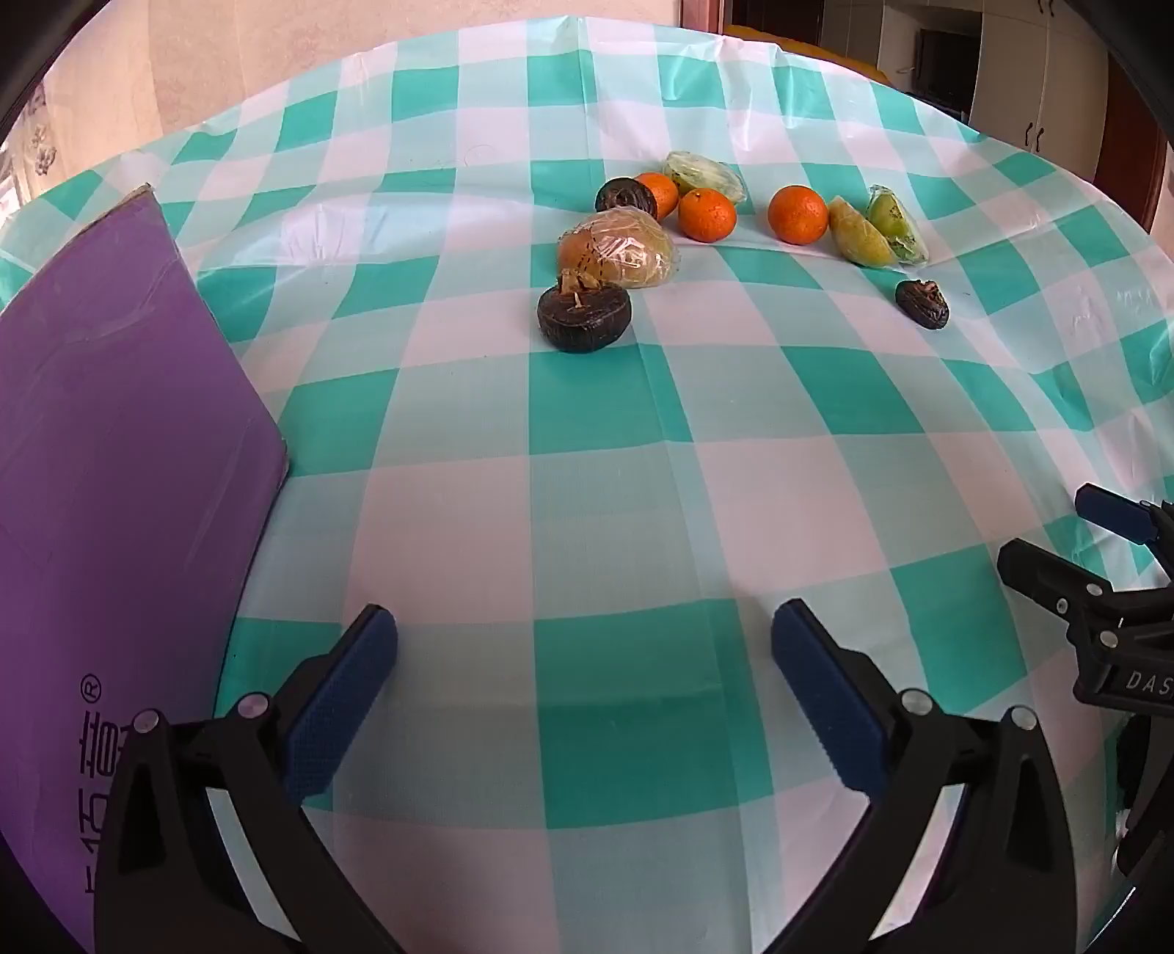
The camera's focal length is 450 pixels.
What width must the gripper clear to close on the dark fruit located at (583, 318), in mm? It's about 38 millimetres across.
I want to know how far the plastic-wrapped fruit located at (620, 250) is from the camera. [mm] 202 millimetres, roughly.
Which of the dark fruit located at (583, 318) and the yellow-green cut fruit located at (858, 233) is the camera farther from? Probably the yellow-green cut fruit.
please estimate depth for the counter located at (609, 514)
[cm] Estimated at 13.8 centimetres.
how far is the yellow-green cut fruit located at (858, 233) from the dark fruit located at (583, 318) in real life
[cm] Just about 21.7 centimetres.
